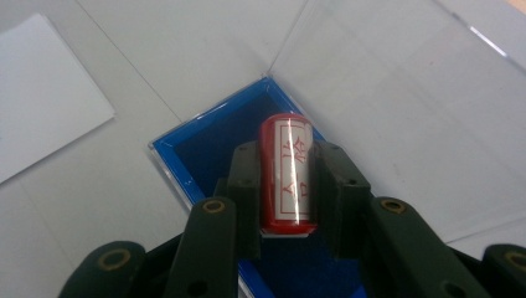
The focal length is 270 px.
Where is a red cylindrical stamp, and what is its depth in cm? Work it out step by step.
Position in the image: (285, 130)
Endpoints: (285, 114), (289, 233)
Size in pixels = √((289 - 285)² + (233 - 114)²) = 119 px
Actual size ≈ 4.1 cm
Distance from the camera = focal length · actual size / size in pixels = 270 · 4.1 / 119 = 9.3 cm
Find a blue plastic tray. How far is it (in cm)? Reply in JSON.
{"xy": [297, 271], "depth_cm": 13.2}
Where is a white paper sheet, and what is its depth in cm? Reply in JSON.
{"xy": [55, 106], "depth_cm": 16.8}
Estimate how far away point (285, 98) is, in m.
0.17
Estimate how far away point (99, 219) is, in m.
0.15
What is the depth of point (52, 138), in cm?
16.0
